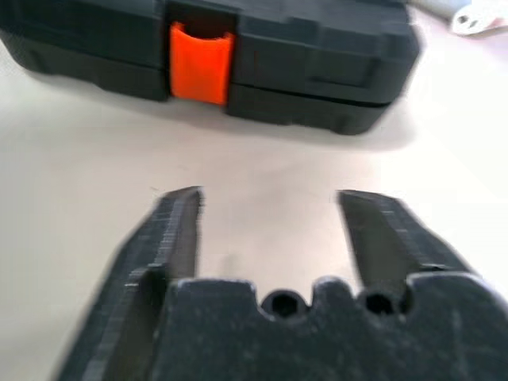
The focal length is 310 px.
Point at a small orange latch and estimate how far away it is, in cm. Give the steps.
Location: (200, 63)
Edge pixels: (169, 60), (229, 67)
Span in pixels = √((229 − 169)² + (67 − 60)²) = 60 px
Physical span ≈ 3.1 cm
Depth = focal length × physical span / span in pixels = 310 × 3.1 / 60 = 16.0 cm
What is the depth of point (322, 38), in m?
0.151
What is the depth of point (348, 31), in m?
0.152
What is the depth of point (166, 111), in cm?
17.9
